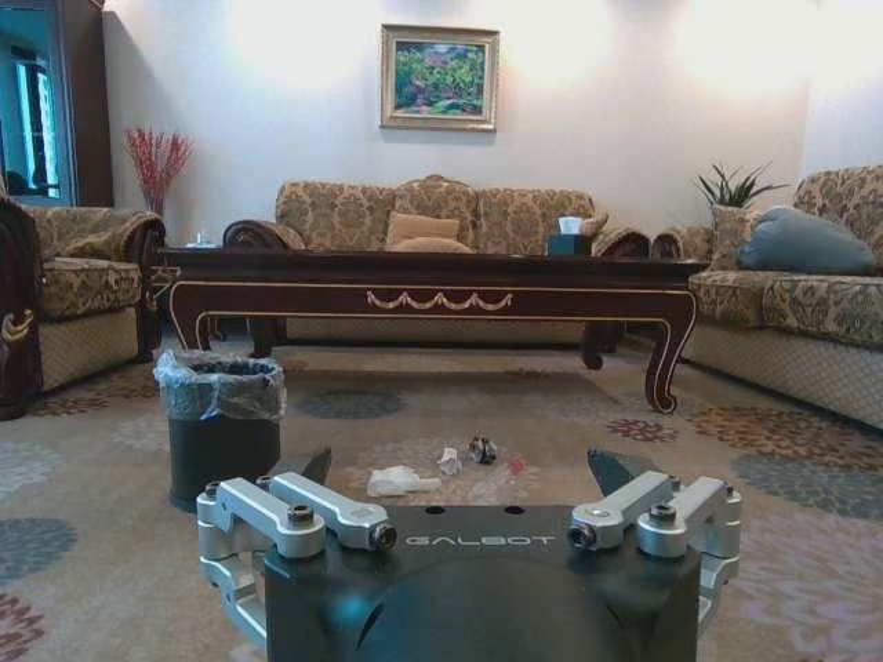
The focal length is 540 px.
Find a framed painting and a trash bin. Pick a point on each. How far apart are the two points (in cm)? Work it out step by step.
Framed painting: at (436, 69), depth ≈ 363.7 cm
Trash bin: at (222, 399), depth ≈ 100.8 cm
Difference in the image plane ≈ 195.6 cm
Depth difference = 363.7 − 100.8 = 262.9 cm
Total distance = √(difference in the image plane² + depth difference²) = √(195.6² + 262.9²) = 327.7 cm
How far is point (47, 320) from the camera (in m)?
1.73
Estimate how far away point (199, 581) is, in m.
0.79
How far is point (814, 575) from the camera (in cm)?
87.6
